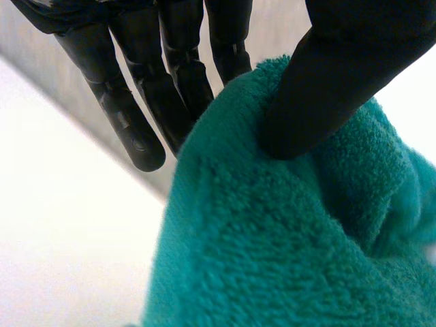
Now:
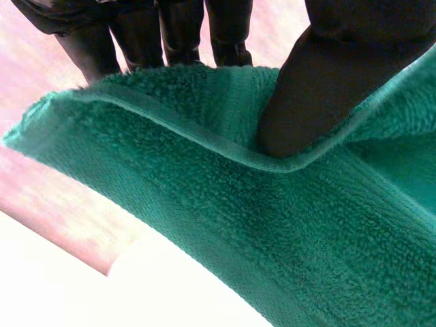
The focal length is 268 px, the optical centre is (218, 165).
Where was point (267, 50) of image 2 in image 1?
out of view
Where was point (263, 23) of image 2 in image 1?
out of view
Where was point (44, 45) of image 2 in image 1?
out of view
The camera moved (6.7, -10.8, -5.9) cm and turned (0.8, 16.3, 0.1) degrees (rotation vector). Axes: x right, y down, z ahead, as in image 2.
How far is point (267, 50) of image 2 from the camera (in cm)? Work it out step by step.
In image 1: out of view, so can't triangulate
Depth ~ 63.7 cm
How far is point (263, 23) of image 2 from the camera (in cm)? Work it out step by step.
In image 1: out of view, so can't triangulate
Depth ~ 61.7 cm
